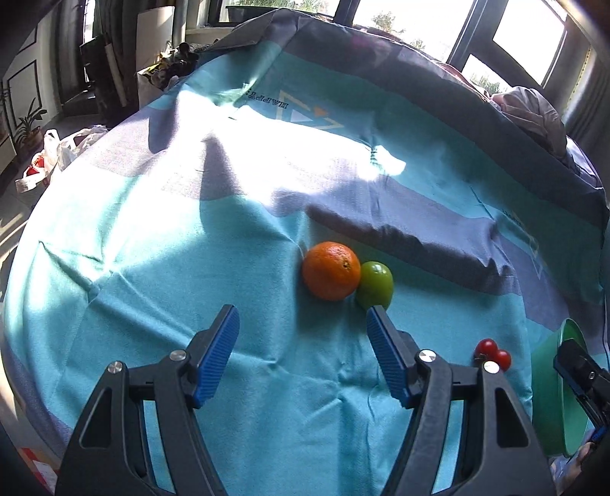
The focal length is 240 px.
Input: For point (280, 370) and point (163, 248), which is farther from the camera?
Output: Point (163, 248).
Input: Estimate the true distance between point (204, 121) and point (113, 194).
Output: 169 mm.
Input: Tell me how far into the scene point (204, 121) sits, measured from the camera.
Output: 279 mm.
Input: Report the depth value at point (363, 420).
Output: 123 mm.
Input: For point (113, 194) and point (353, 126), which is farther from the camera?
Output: Point (353, 126).
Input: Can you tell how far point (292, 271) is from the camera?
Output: 161 mm.
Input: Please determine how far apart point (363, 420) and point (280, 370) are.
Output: 69 mm.
